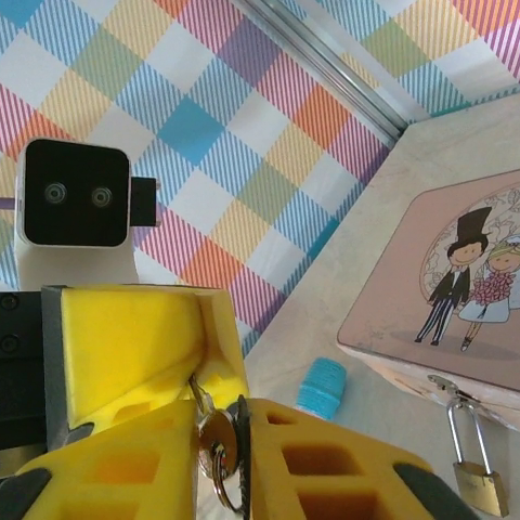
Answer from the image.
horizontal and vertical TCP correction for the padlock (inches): right: 6.8, then down: 7.2
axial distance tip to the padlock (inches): 4.5
